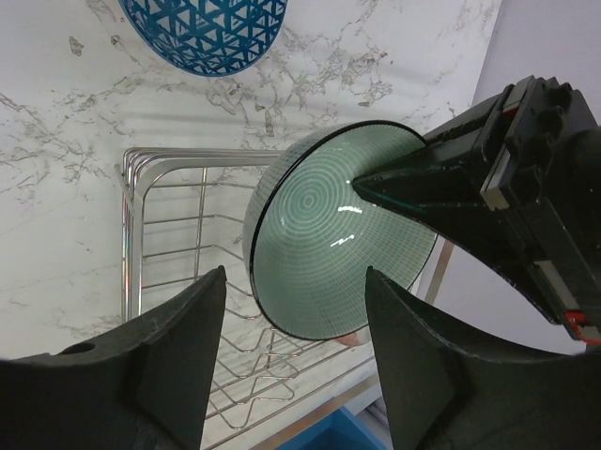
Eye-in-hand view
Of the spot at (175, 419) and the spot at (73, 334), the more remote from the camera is the spot at (73, 334).
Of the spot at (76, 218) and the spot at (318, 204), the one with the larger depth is the spot at (76, 218).
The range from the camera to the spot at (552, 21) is 50 centimeters.
